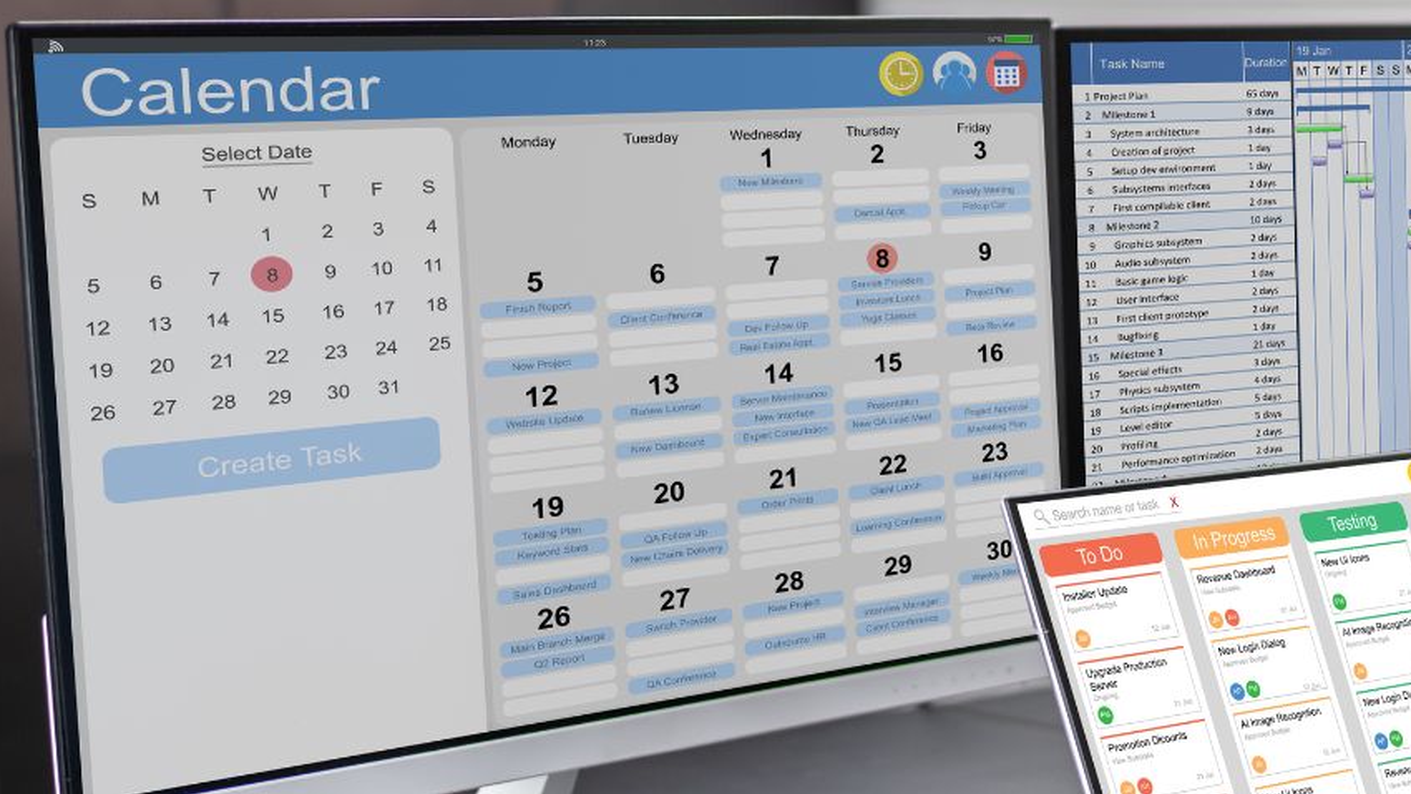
How far from the camera would you say the silver laptop seen at column 1335, row 733 is?
a. 7.5 ft b. 1.2 ft c. 2.2 ft d. 4.1 ft
a
Find the distance between the curved computer monitor seen at column 517, row 411 and the camera.
a. 14.1 ft b. 7.4 ft
b
Estimate the distance from the camera to the surface at column 615, row 615.
a. 7.6 ft b. 4.1 ft
a
Report the depth value at the surface at column 256, row 469.
a. 26.3 ft b. 50.6 ft c. 7.1 ft d. 13.7 ft
c
